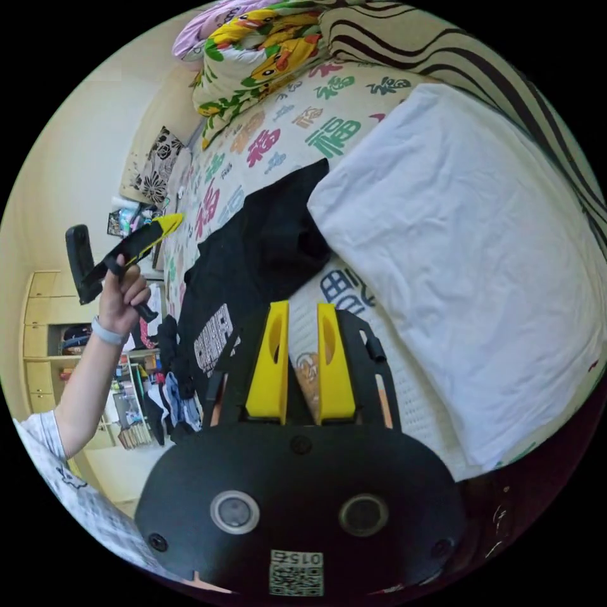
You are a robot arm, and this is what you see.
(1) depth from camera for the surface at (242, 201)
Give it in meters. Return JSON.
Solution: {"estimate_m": 0.367}
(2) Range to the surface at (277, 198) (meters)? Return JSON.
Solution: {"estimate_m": 0.260}
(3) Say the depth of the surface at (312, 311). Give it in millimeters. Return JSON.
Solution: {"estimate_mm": 250}
